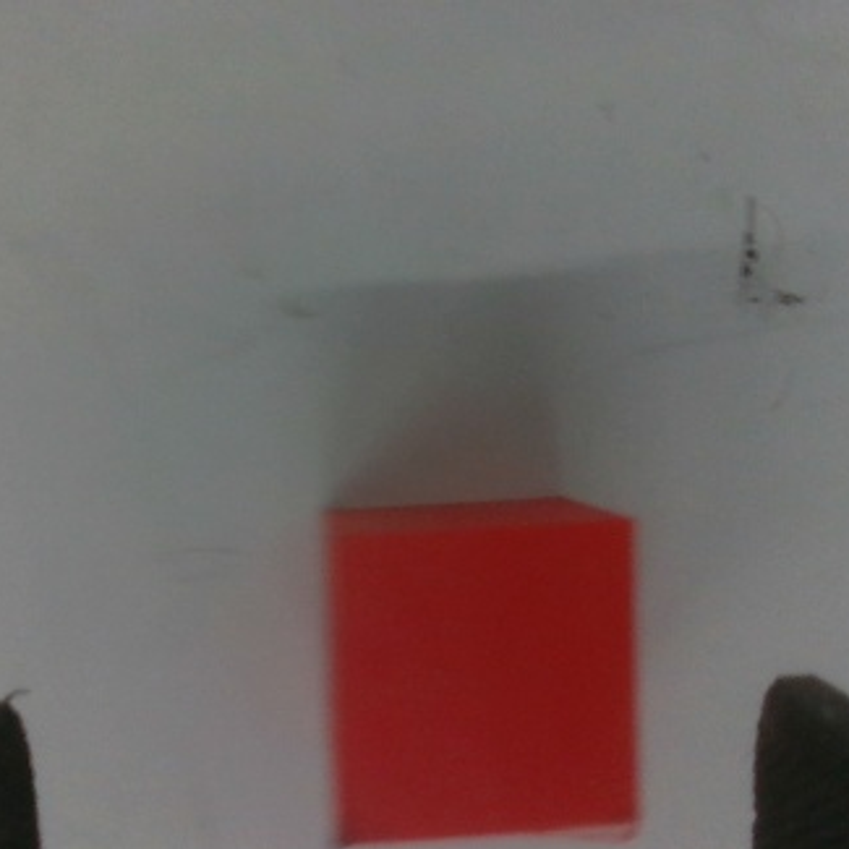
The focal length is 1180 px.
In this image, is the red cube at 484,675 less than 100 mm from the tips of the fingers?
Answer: yes
